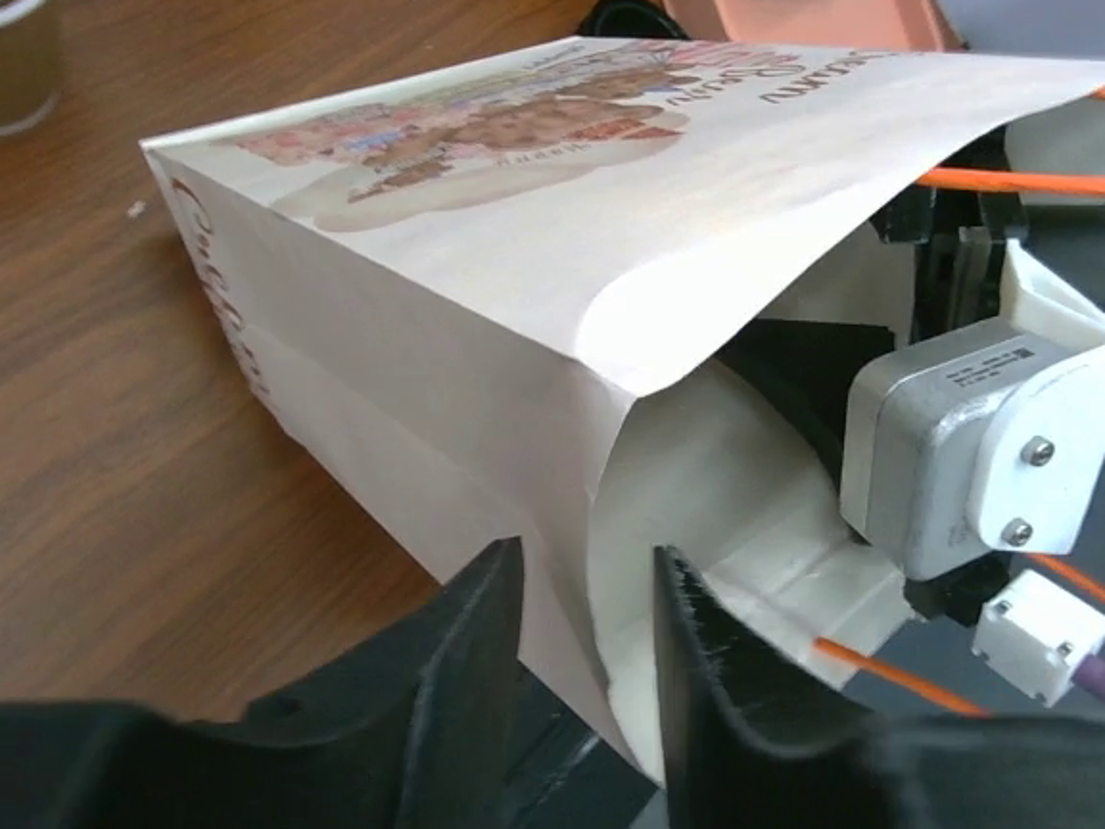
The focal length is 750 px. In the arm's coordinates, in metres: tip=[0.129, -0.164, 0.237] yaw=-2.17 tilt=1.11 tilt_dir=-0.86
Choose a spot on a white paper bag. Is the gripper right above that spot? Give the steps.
White paper bag: pixel (482, 248)
Where the gripper would land: (584, 549)
Gap right in the image ≈ -0.020 m
Gap up in the image ≈ 0.064 m
Image right, in the arm's axes = (cos(yaw), sin(yaw)) = (cos(-2.17), sin(-2.17)) = (-0.564, -0.826)
Image up, in the arm's axes = (-sin(yaw), cos(yaw)) = (0.826, -0.564)
Move = gap right × image right + gap up × image up = -0.020 × (-0.564, -0.826) + 0.064 × (0.826, -0.564) = (0.064, -0.020) m
New position = tip + move = (0.129, -0.164) + (0.064, -0.020) = (0.193, -0.184) m
Distance to move = √(0.064² + (-0.020)²) = 0.067 m
Lined up (within 0.02 m)? 0.067 ≥ 0.02, so no
